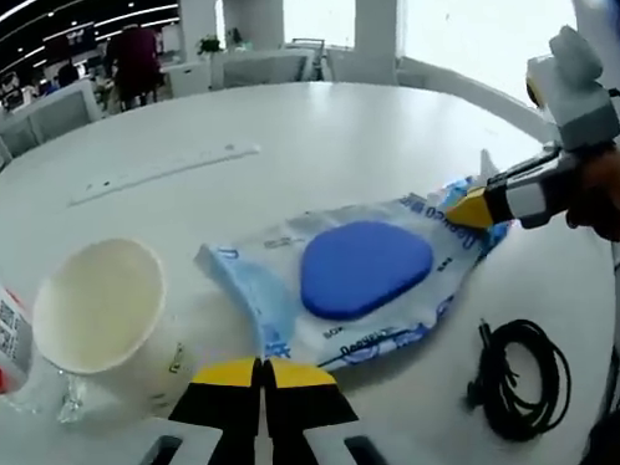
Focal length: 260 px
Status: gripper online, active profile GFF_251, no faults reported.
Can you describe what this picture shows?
A white table holds a soft pack with a blue lid, a paper cup and a coiled black cable, with one gripper at the bottom edge and another reaching toward the pack from the right.
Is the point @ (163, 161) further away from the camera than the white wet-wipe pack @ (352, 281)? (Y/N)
Y
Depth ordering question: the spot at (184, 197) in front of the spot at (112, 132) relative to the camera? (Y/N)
Y
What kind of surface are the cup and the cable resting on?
A white tabletop
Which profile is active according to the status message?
GFF_251
